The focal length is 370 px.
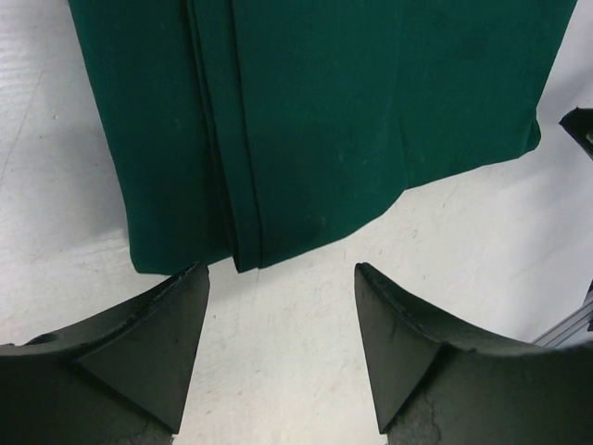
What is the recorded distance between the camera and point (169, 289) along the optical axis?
0.109 m

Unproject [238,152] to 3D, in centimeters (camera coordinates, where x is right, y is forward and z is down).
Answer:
(-2.4, 15.7, -3.2)

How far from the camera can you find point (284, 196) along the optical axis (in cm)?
17.3

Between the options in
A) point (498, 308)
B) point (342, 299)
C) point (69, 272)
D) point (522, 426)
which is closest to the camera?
point (522, 426)

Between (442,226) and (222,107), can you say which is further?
(442,226)

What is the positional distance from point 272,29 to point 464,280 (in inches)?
12.26

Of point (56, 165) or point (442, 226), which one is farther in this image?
point (442, 226)

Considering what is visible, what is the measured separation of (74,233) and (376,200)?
152mm

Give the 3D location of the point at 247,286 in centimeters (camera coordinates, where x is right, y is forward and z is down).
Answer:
(-2.9, 22.6, 3.7)

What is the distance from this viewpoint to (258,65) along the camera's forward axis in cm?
14.8

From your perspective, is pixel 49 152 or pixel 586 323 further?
pixel 586 323

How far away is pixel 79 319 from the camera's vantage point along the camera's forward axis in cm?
18.0

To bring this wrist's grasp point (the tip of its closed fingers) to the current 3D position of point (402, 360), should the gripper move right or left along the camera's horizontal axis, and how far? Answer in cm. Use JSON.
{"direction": "right", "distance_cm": 3.0}

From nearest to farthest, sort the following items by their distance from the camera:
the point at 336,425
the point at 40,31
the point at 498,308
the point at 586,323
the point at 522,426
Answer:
the point at 522,426
the point at 40,31
the point at 336,425
the point at 498,308
the point at 586,323

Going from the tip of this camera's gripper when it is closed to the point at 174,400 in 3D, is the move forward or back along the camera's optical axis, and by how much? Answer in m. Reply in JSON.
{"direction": "back", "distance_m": 0.041}

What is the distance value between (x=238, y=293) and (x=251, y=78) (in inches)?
5.05

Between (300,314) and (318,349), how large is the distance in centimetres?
4.4

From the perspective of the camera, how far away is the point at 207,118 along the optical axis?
0.484ft

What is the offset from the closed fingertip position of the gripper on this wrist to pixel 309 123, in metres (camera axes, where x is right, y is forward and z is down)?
(0.012, 0.017, -0.064)

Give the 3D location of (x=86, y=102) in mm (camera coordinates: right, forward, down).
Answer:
(-86, 148, -51)

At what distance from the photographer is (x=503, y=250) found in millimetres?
381

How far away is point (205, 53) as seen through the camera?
5.40 inches

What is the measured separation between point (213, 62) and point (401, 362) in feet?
0.404

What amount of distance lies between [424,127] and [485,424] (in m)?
0.208

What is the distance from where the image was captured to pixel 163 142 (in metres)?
0.145

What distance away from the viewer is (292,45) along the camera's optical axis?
0.495 ft

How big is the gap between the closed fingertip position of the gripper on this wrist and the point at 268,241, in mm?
29
